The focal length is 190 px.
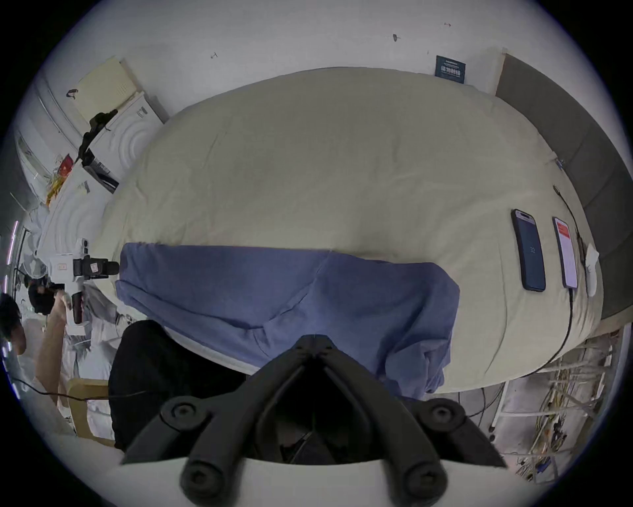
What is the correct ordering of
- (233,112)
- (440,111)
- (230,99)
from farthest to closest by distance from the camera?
(230,99) > (233,112) > (440,111)

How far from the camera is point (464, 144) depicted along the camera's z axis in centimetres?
27.9

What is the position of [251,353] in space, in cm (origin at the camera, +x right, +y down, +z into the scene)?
(-8.4, 12.8, 21.0)

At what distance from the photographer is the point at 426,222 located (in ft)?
0.777

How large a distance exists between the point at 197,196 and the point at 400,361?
44.5cm

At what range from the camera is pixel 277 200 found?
0.959 feet

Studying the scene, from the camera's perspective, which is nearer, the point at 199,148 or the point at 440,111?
the point at 440,111

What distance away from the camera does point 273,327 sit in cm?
20.1

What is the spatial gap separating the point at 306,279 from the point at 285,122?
39.4 centimetres

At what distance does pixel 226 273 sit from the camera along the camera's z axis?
252 mm

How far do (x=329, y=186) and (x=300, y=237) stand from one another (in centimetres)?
9.7

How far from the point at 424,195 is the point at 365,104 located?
1.080 ft

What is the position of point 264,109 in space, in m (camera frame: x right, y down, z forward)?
(-0.160, -0.444, 0.450)

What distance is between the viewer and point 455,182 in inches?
9.93

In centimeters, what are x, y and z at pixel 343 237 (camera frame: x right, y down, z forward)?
(3.6, -2.3, 25.0)

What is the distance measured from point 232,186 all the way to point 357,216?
24.4cm

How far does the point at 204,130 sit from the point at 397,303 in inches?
29.28

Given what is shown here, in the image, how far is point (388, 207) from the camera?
0.255m

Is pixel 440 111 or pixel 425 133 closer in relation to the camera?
pixel 425 133

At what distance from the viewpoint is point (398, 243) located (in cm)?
23.4

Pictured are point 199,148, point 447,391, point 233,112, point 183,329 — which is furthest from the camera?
point 233,112

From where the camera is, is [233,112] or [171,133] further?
[171,133]

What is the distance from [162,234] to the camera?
0.324 metres
